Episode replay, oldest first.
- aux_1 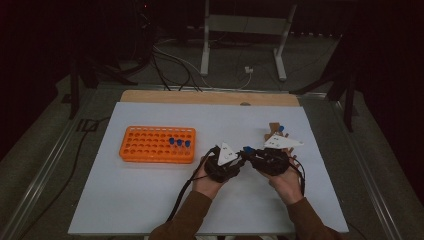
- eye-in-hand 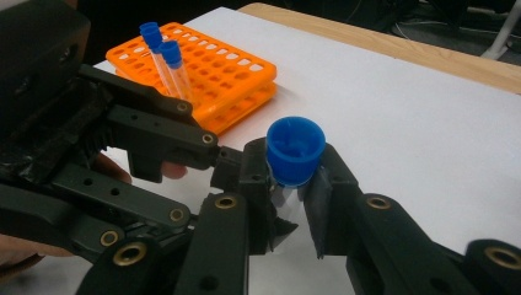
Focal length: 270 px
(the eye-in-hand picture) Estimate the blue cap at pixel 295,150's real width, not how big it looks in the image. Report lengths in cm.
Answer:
Approximately 1.7 centimetres.
